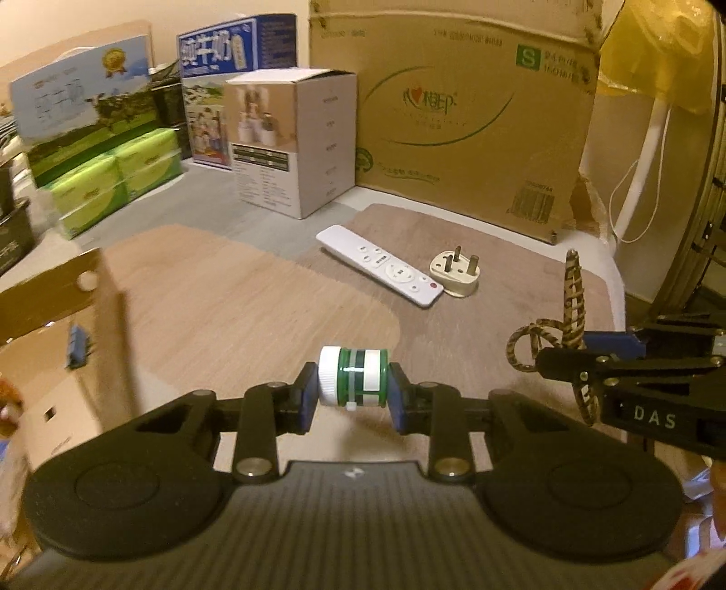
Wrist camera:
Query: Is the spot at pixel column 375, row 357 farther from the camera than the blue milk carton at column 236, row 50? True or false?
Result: false
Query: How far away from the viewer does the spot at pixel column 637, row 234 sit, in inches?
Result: 26.8 inches
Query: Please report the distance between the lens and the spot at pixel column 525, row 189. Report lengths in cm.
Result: 38.9 centimeters
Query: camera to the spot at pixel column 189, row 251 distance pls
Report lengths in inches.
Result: 15.0 inches
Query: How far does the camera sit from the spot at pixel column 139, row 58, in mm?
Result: 413 millimeters
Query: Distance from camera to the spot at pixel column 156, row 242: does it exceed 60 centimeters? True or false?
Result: false
